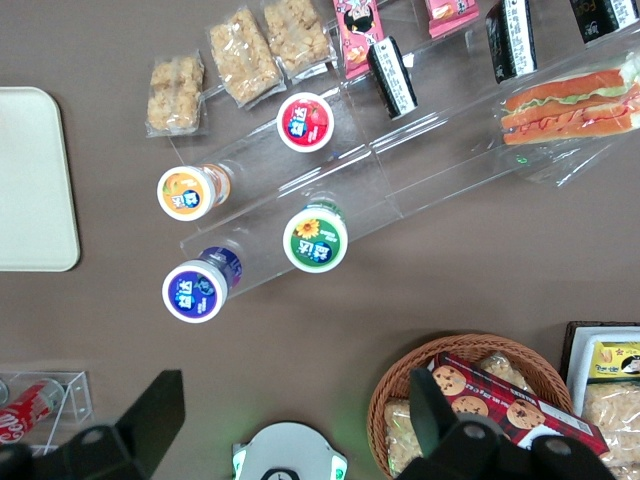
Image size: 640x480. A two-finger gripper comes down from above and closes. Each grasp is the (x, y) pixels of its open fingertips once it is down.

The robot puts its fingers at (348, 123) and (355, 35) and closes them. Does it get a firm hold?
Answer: No

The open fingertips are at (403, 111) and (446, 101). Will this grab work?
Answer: No

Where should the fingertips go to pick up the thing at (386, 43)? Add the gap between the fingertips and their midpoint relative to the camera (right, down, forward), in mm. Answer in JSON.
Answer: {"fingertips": [[367, 93], [413, 72]], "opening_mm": 52, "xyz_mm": [69, -167, 407]}

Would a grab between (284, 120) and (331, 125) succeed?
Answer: No

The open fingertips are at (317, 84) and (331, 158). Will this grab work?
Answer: Yes

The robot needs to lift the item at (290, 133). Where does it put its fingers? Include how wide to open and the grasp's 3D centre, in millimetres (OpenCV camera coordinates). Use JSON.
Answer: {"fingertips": [[285, 153], [332, 95]], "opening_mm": 75, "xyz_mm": [-17, -119, 395]}

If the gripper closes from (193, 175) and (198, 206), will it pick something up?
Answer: No

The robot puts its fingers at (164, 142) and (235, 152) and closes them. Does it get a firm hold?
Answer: No

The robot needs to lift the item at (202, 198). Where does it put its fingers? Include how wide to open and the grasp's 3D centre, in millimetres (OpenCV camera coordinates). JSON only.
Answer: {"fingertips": [[185, 157], [205, 224]], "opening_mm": 74, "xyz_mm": [-139, -53, 414]}

